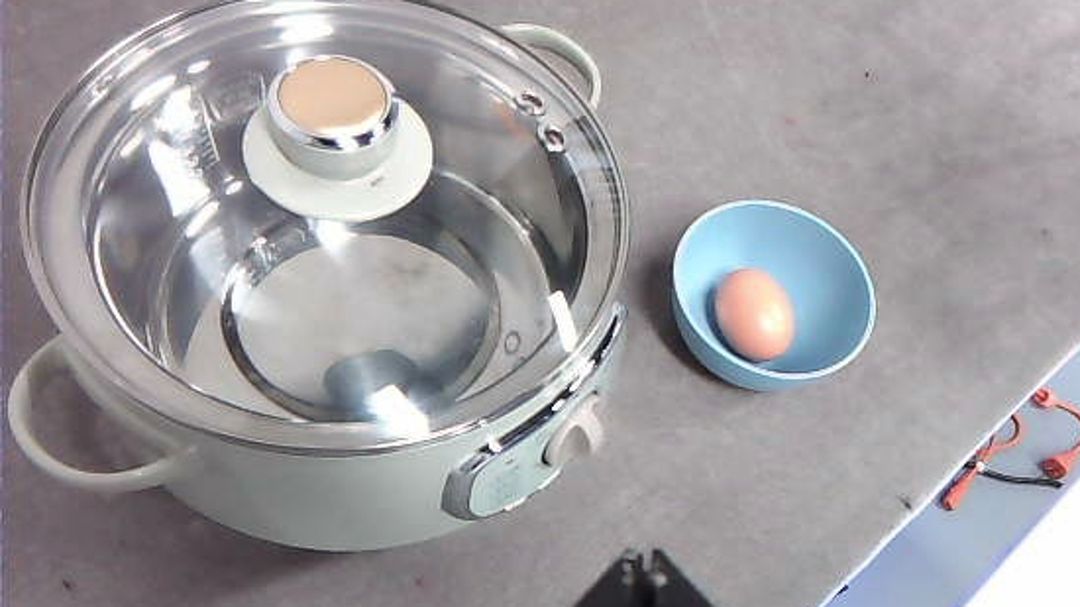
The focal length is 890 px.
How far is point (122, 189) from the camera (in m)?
0.380
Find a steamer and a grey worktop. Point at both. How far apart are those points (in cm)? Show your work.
Steamer: pixel (297, 480), depth ≈ 34.2 cm
Grey worktop: pixel (943, 164), depth ≈ 64.1 cm
Offset in the image plane ≈ 40.1 cm
Depth offset = 64.1 - 34.2 = 29.9 cm
Straight-line distance = √(offset in the image plane² + depth offset²) = √(40.1² + 29.9²) = 50.0 cm
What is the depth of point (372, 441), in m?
0.331
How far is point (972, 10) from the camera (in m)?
0.721
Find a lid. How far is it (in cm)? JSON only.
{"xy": [324, 203], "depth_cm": 33.5}
